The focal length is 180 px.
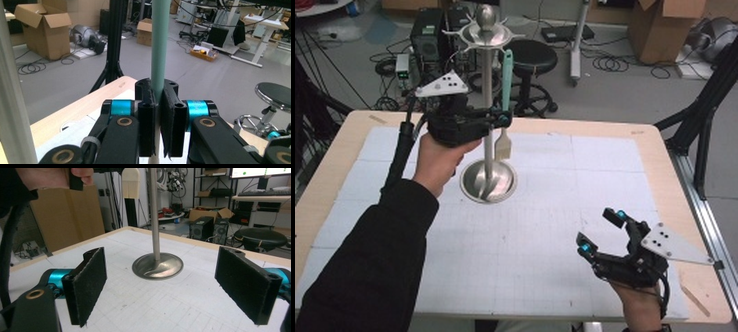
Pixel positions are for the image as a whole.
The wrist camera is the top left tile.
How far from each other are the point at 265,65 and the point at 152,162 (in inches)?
142.51

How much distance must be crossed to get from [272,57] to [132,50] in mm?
2817

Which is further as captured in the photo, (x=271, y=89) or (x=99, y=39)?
(x=99, y=39)

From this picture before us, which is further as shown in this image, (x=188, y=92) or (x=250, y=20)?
(x=250, y=20)

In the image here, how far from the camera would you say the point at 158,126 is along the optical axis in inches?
3.75

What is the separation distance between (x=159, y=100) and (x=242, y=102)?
2.106m

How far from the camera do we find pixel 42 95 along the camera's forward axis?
58.79 inches

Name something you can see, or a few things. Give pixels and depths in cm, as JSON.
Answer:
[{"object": "handle", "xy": [160, 36], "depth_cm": 8.4}]

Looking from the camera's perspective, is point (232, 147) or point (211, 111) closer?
point (232, 147)

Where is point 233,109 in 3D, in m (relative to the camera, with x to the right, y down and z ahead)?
(0.872, 0.269, 1.795)

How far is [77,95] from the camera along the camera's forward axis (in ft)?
5.170

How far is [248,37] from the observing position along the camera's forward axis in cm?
446.5

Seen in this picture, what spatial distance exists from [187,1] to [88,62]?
2459 mm

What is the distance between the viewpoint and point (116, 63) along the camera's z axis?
1.382 meters

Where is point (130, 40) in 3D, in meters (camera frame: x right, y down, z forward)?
(-0.266, -0.721, 3.085)

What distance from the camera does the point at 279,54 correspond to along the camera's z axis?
3.874 m

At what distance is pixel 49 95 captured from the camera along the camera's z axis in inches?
59.35

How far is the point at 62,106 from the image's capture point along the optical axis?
1.417 metres
